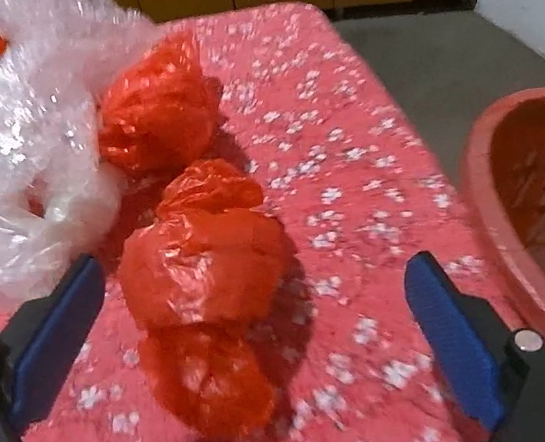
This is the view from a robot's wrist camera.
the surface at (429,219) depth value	20.7cm
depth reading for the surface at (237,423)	13.0cm
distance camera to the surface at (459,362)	8.3cm
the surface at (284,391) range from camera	15.6cm
